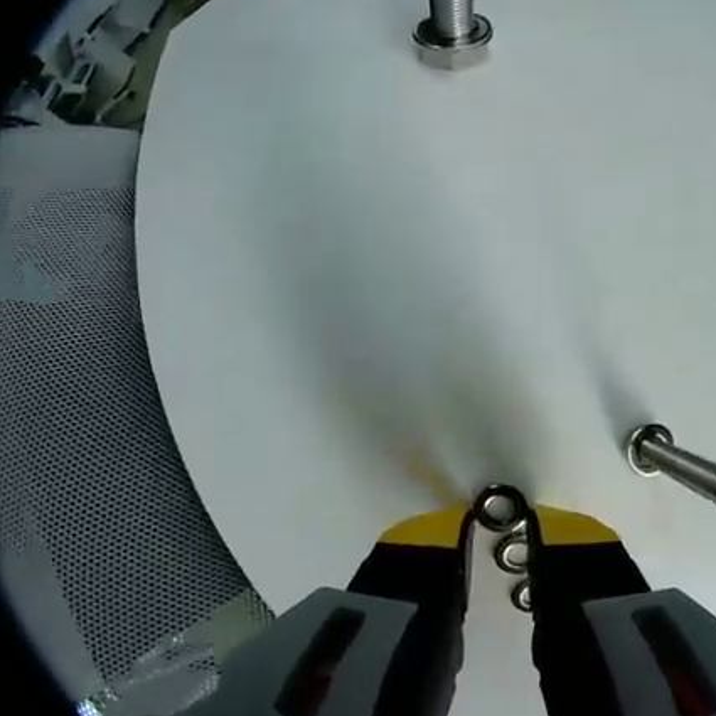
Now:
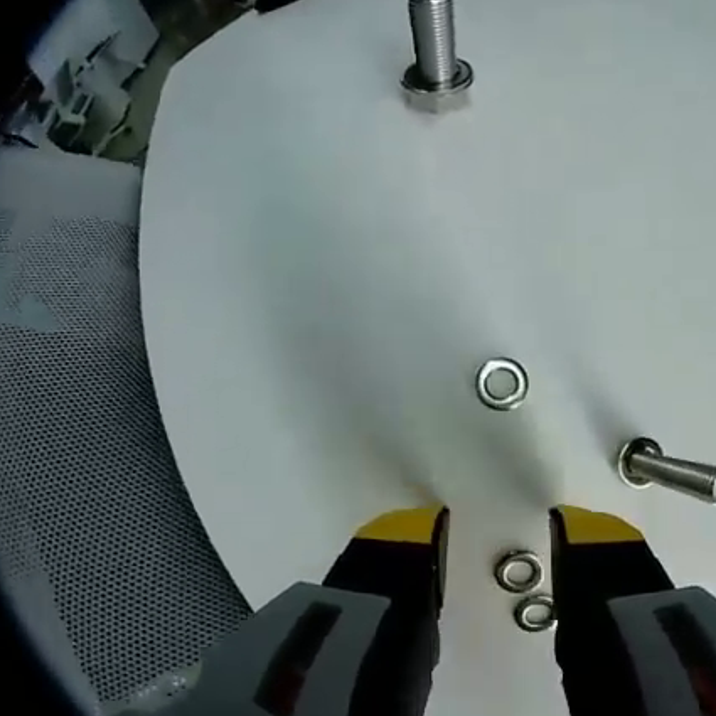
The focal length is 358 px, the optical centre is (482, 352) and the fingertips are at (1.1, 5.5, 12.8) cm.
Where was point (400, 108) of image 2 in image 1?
[411, 65]
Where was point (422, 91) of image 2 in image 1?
[435, 47]
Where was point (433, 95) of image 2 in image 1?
[448, 51]
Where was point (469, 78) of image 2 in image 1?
[487, 34]
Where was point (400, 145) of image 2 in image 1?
[411, 103]
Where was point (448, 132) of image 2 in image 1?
[464, 92]
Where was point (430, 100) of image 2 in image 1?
[444, 56]
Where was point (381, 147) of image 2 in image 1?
[391, 105]
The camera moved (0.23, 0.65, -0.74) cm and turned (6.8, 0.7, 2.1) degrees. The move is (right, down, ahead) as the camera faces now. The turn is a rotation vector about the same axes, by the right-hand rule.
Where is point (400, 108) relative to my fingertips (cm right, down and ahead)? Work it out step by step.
Match in image 1: (411, 65)
Lens distortion: too large to triangulate
Estimated depth ≈ 15.2 cm
Right of the camera ≈ -4.3 cm
Down from the camera ≈ -12.8 cm
From the fingertips = (right, down, depth) − fingertips = (-4.3, -12.8, 15.2) − (1.1, 5.5, 12.8) = (-5.4, -18.3, 2.4) cm
Between the fingers? no
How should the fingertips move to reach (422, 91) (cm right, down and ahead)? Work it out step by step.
Match in image 1: (435, 47)
Lens distortion: too large to triangulate
Estimated depth ≈ 13.5 cm
Right of the camera ≈ -2.9 cm
Down from the camera ≈ -12.4 cm
From the fingertips = (right, down, depth) − fingertips = (-2.9, -12.4, 13.5) − (1.1, 5.5, 12.8) = (-4.0, -17.9, 0.7) cm
Between the fingers? no
